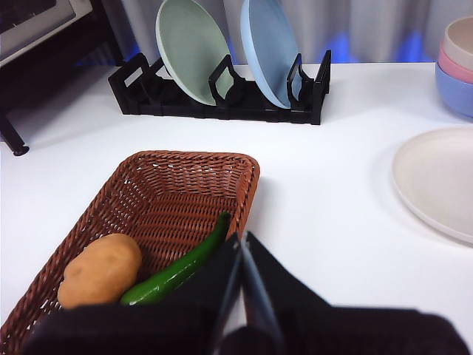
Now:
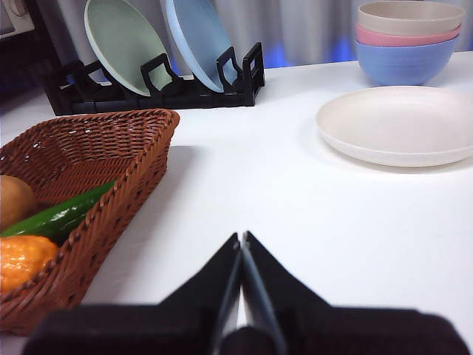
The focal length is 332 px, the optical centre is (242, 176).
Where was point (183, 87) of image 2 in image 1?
[245, 90]
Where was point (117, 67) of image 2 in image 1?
[186, 78]
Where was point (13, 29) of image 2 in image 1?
[74, 15]
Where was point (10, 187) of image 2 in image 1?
[125, 253]
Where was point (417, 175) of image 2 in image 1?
out of view
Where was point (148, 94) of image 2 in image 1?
[214, 103]
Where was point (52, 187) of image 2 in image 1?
[144, 222]
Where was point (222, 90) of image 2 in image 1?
[288, 107]
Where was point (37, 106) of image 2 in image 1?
[100, 97]
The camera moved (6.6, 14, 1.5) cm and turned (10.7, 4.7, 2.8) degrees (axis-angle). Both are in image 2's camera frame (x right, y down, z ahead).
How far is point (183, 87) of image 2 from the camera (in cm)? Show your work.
Match in image 1: (245, 90)
Lens distortion: small
Corrected for the turn = (245, 90) rotated by (-10.7, -4.7, -2.8) degrees = (215, 154)
Shift in y = 154 - 87 = 67 px
Pixels from centre = 154 - 176 = -22 px
Depth = (focal length * move down - pixels from centre * move ahead) / shift = (332 * 14 - (-22) * 1.5) / 67 = (4648 - (-33)) / 67 = 4681 / 67 = 69.9 cm
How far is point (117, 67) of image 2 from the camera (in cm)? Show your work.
Match in image 1: (186, 78)
Lens distortion: small
Corrected for the turn = (186, 78) rotated by (-10.7, -4.7, -2.8) degrees = (157, 145)
Shift in y = 145 - 67 = 78 px
Pixels from centre = 145 - 176 = -31 px
Depth = (focal length * move down - pixels from centre * move ahead) / shift = (332 * 14 - (-31) * 1.5) / 78 = (4648 - (-46.5)) / 78 = 4694.5 / 78 = 60.2 cm
